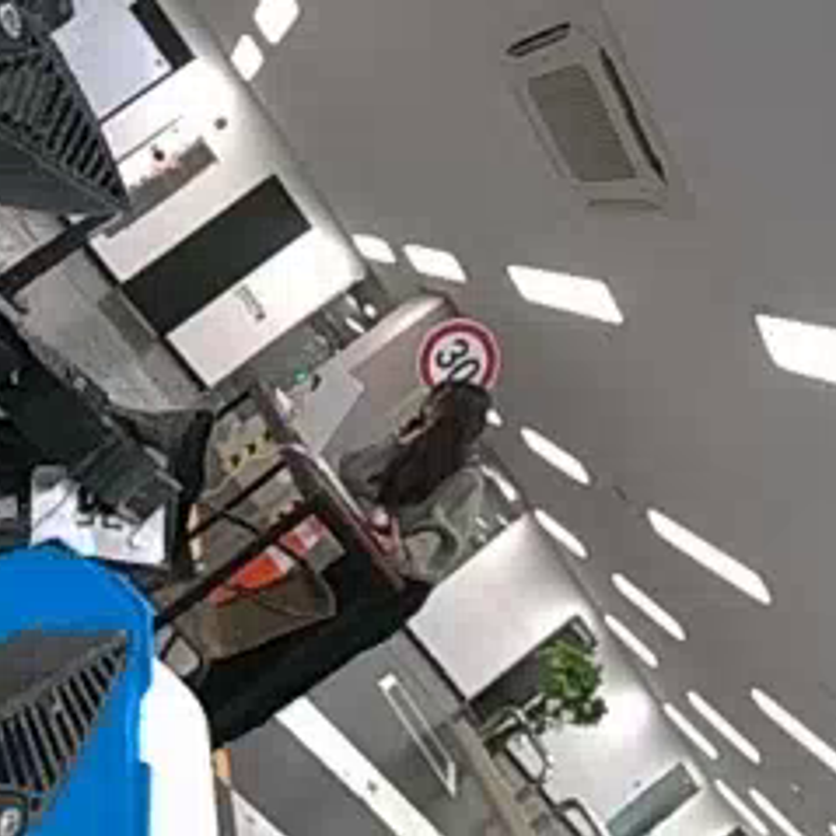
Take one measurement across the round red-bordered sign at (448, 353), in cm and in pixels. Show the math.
True span ≈ 38.7 cm
Endpoints: (421, 353), (498, 353)
Span in the image = 498 - 421 = 77 px
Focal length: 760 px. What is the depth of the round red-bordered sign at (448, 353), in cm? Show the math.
Depth = focal length × true span / span in the image = 760 × 38.7 / 77 = 382.0 cm
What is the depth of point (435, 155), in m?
4.62
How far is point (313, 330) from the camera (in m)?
7.45
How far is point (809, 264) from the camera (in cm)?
262.5
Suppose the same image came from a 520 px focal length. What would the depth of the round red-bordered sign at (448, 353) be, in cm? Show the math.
Depth = focal length × true span / span in the image = 520 × 38.7 / 77 = 261.4 cm
